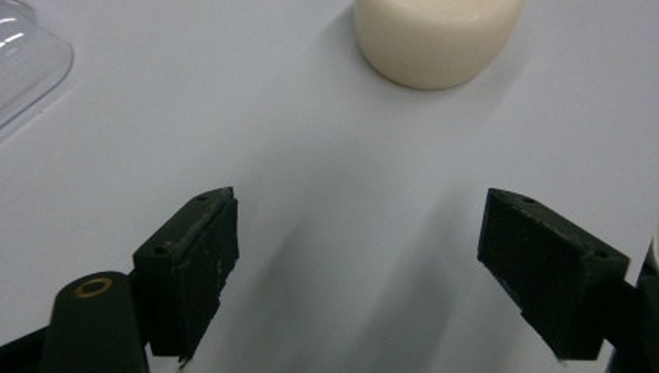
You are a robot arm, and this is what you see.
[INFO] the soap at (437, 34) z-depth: 117 millimeters.
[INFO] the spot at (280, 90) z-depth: 152 millimeters.
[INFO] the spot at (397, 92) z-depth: 148 millimeters.
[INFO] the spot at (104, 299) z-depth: 62 millimeters.
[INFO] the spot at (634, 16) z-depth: 158 millimeters.
